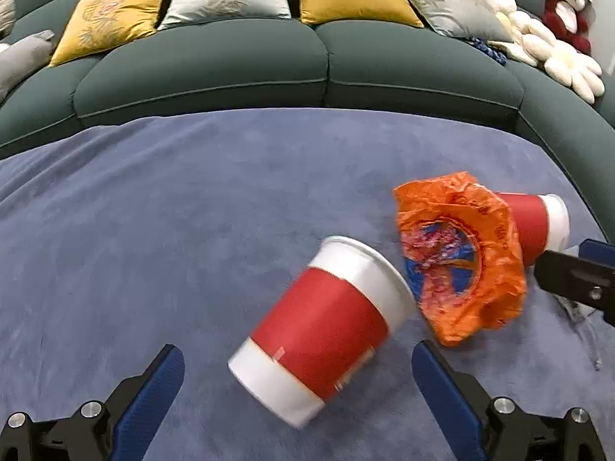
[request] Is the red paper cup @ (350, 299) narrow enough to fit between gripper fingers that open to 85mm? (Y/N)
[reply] Y
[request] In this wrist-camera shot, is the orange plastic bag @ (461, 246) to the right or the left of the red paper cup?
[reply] Right
